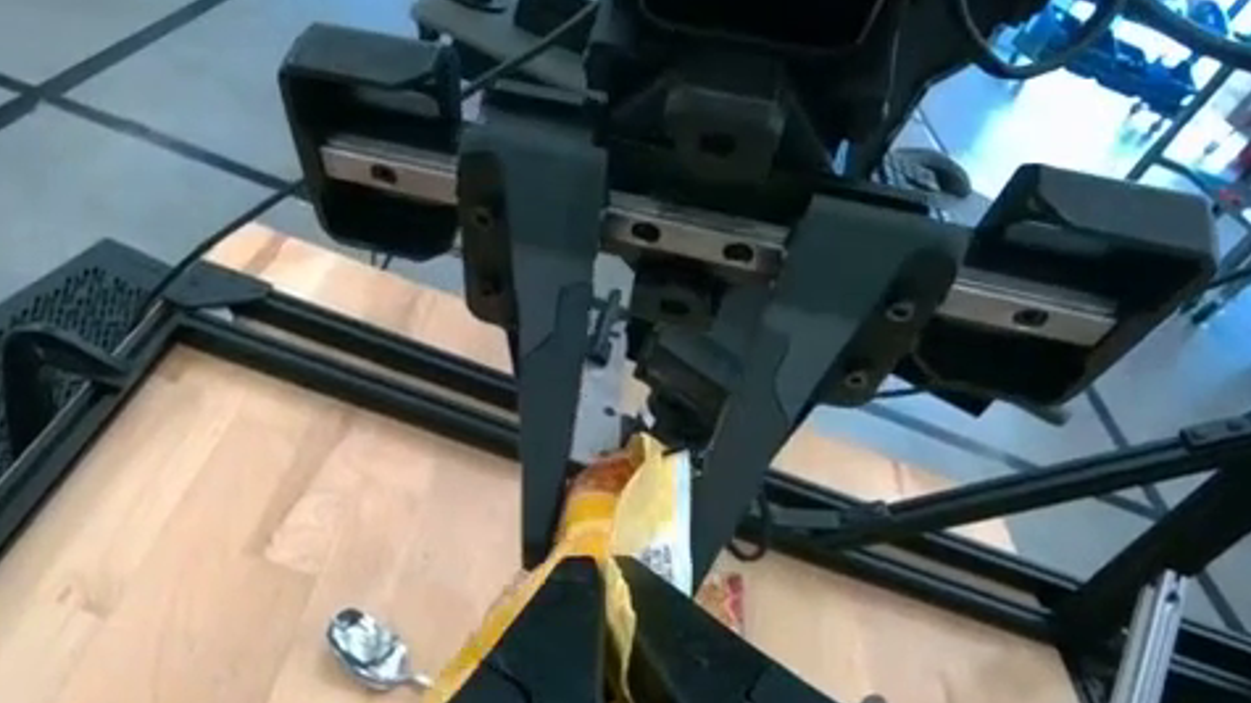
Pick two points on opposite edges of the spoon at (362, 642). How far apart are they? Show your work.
Actual span ≈ 5.3 cm
Endpoints: (335, 615), (404, 684)
Span in pixels = √((404 - 335)² + (684 - 615)²) = 98 px
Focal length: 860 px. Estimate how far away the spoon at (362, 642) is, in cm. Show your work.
Distance = focal length · actual span / span in pixels = 860 · 5.3 / 98 = 46.5 cm
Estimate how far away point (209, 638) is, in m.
0.454
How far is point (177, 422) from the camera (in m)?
0.557
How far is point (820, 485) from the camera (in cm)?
69.8
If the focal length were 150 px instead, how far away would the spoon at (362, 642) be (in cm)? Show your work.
Distance = focal length · actual span / span in pixels = 150 · 5.3 / 98 = 8.1 cm
